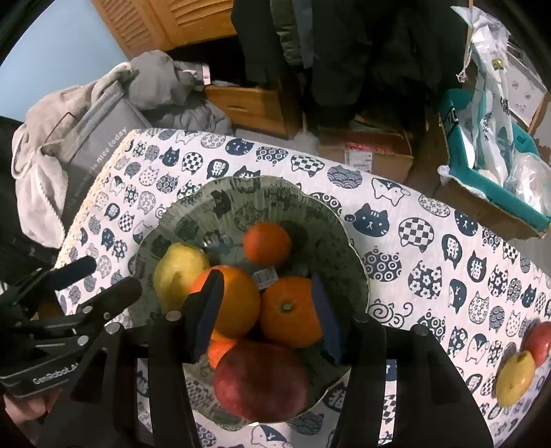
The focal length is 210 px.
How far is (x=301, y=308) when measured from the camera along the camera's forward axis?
0.15 metres

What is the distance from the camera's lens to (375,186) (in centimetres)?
20.9

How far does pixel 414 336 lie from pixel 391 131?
0.65 meters

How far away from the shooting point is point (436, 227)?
16.9 cm

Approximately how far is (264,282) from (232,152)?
17.5 centimetres

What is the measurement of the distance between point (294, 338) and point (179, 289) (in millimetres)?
114

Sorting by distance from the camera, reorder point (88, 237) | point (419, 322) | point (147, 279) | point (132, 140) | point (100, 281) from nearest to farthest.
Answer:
point (419, 322) < point (147, 279) < point (100, 281) < point (88, 237) < point (132, 140)

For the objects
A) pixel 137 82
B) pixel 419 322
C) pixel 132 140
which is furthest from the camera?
pixel 137 82

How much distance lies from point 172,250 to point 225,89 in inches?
26.53

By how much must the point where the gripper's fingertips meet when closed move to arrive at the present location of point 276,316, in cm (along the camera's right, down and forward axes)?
(0.6, 3.5, 2.2)

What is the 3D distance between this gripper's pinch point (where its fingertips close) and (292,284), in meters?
0.04

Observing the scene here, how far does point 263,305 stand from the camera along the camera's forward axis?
0.530ft

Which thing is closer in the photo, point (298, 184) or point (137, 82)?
point (298, 184)

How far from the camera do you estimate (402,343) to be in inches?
2.43

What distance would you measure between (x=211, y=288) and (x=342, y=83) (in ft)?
1.30

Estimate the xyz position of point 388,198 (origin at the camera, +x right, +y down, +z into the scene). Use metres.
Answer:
(0.132, -0.027, 0.202)

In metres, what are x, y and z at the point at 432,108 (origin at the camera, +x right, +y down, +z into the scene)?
(0.366, -0.251, 0.309)

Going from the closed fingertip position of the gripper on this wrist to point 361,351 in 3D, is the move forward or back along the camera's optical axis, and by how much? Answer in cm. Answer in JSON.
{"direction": "back", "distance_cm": 7.1}

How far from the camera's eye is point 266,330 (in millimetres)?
155

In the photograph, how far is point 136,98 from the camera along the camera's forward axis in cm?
48.0

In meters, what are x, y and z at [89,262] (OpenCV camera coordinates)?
(-0.171, 0.038, 0.150)

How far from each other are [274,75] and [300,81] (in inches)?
2.39

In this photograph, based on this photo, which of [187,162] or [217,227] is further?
[187,162]

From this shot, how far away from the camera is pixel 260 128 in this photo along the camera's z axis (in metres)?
0.75

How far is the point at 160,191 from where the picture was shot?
0.985ft

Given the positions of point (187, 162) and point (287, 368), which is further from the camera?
point (187, 162)

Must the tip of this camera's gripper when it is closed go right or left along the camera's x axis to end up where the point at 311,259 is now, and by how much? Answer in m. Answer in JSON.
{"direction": "right", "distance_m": 0.045}
